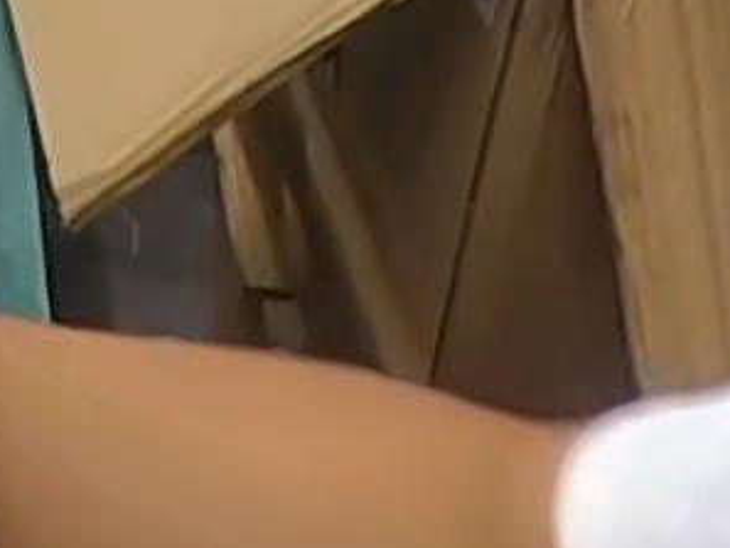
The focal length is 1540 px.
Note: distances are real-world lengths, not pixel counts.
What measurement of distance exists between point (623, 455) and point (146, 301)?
1335 millimetres

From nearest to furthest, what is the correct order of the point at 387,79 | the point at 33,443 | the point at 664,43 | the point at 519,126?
the point at 33,443 < the point at 664,43 < the point at 519,126 < the point at 387,79

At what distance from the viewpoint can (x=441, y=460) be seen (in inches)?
15.95

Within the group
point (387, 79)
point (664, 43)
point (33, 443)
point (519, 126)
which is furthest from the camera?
point (387, 79)

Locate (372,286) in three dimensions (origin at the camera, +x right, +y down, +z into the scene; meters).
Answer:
(0.003, 0.006, 0.718)

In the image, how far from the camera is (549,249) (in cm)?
56.7

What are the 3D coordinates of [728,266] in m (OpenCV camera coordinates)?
(0.112, -0.002, 0.494)

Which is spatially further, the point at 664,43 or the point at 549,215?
the point at 549,215

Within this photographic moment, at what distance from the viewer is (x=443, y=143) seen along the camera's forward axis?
0.599 meters

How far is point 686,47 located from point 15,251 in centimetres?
26.2

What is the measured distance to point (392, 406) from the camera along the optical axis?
40.9 cm

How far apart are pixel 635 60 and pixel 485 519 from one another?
152 millimetres

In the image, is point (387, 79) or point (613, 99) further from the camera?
point (387, 79)

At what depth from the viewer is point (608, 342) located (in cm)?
57.7

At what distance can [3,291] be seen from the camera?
1.859ft

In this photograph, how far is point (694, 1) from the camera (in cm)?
47.6

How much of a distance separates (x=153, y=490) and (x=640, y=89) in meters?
0.195

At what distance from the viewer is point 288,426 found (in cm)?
39.2

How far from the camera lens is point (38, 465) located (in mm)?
391

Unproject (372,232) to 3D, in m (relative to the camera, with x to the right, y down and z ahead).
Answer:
(0.003, -0.019, 0.699)

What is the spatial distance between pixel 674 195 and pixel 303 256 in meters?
0.490

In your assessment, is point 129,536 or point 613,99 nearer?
point 129,536

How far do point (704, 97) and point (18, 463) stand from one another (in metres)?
0.236
